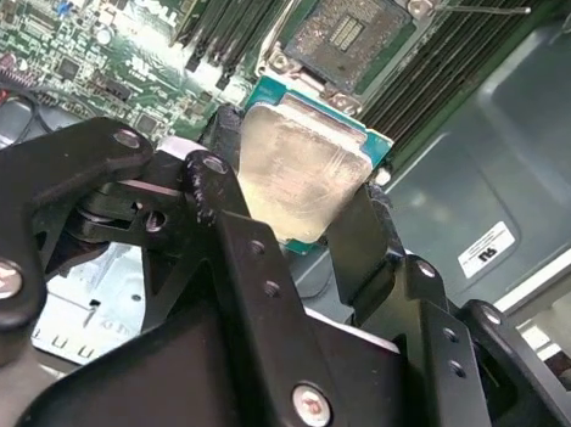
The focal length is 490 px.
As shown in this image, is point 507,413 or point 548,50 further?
point 548,50

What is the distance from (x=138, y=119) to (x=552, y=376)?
0.280 meters

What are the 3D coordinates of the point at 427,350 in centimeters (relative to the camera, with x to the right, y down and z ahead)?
(2.5, 2.5, 8.8)

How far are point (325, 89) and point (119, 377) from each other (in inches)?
10.42

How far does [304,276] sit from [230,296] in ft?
1.040

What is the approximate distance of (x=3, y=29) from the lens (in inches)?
10.93

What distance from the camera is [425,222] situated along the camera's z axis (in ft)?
0.970

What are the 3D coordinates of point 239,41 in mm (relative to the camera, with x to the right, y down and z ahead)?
(-28, -102, 284)

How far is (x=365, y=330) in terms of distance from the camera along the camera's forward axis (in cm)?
11.7

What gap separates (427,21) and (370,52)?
0.036 metres

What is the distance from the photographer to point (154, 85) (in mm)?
302

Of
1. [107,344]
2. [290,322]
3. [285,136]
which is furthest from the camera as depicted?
[107,344]

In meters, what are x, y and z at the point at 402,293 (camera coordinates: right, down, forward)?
(0.026, 0.018, 0.111)

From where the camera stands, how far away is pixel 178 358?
6.7 cm

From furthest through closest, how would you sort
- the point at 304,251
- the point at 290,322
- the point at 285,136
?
the point at 304,251 > the point at 285,136 > the point at 290,322

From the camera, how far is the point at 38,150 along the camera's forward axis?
0.276 ft

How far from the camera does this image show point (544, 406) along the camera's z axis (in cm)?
9.4

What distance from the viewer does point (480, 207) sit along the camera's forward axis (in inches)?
10.32

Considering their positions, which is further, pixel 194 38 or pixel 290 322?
pixel 194 38

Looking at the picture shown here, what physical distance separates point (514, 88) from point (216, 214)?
0.255 meters

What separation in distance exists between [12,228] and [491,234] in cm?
22.9

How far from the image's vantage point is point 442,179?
0.986 feet

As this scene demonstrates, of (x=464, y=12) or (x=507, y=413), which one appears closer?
(x=507, y=413)
